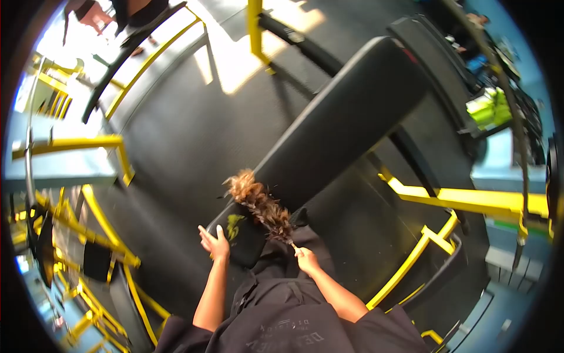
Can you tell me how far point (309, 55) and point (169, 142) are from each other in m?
1.12

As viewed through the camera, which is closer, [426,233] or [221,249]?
[221,249]

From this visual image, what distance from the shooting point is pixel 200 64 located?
113.1 centimetres

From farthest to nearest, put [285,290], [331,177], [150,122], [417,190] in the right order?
[150,122]
[417,190]
[331,177]
[285,290]

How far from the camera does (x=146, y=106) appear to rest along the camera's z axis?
1033 mm

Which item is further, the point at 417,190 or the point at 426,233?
the point at 426,233

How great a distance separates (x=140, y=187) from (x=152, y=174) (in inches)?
6.82

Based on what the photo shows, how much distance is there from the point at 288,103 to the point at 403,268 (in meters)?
1.77

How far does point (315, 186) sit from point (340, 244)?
814mm

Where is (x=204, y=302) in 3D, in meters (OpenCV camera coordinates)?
(-0.208, 0.326, 0.360)

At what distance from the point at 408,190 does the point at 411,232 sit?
0.74m

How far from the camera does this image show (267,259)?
2.659ft

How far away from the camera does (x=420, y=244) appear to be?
1292 mm

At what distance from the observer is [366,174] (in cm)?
131.3

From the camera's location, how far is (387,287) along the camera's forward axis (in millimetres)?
1273

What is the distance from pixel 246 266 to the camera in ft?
2.01

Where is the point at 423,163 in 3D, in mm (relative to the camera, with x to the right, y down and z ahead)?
(576, -62, 576)

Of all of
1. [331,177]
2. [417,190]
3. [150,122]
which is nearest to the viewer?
[331,177]

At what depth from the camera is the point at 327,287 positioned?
1.490 ft

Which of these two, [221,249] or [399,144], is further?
[399,144]

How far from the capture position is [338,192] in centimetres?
126.1

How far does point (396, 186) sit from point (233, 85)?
1412 millimetres

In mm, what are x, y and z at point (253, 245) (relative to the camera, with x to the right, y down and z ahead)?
(-120, 266, 686)
